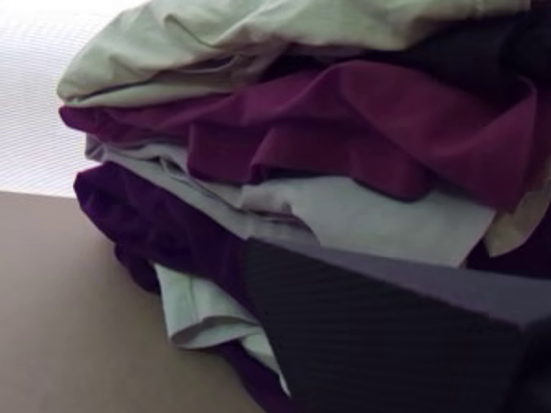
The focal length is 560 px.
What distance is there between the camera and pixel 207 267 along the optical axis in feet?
1.07

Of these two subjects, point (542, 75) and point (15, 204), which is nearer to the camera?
point (542, 75)

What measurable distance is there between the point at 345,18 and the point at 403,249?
0.345 feet

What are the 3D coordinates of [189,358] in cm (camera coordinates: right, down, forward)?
(-4.9, 9.6, 34.1)

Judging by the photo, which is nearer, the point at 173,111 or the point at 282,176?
the point at 282,176

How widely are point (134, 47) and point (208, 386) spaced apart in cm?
21.0

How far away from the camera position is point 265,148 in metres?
0.28

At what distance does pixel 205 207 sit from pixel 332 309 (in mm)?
243

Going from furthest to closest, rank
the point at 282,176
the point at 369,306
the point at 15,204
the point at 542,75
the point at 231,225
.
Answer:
the point at 15,204 > the point at 231,225 > the point at 282,176 > the point at 542,75 > the point at 369,306

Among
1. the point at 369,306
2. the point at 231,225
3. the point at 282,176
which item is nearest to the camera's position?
the point at 369,306

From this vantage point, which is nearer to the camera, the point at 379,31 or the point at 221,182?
the point at 379,31

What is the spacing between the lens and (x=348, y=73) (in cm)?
24.6

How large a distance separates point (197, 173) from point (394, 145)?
0.390 feet

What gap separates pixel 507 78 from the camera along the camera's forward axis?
0.732ft

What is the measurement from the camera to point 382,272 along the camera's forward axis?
0.08 meters

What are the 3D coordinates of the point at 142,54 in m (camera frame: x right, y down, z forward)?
(-0.079, -0.092, 0.321)

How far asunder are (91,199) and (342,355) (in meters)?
0.34

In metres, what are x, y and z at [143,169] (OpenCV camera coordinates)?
(-0.087, -0.024, 0.361)

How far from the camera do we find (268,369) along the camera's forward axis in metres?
0.32

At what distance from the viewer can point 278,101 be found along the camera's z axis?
0.27 m

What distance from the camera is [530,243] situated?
25.5 centimetres

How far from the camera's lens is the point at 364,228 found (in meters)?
0.24

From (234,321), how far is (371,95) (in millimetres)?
155
